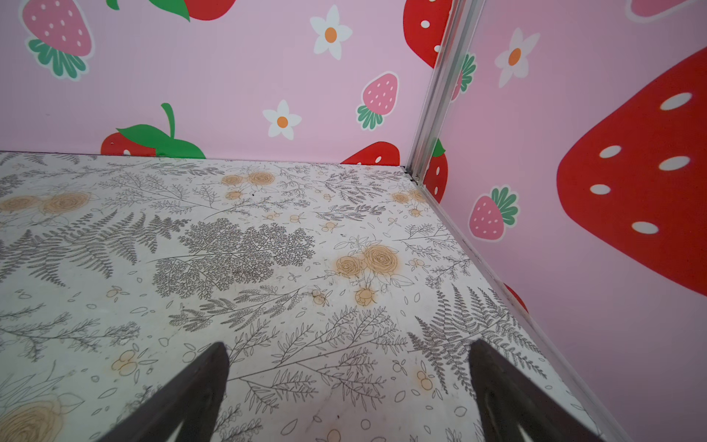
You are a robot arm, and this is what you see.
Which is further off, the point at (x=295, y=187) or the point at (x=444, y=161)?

The point at (x=444, y=161).

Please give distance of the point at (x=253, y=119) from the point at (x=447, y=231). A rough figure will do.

357 millimeters.

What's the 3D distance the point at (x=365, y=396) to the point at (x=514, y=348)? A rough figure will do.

149 millimeters.

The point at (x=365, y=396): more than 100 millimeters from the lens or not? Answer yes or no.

Yes.

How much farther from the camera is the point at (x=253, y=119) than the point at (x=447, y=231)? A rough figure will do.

71 millimeters.

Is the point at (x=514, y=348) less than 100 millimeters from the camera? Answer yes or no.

No.

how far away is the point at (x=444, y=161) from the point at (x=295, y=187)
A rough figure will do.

284 millimeters.

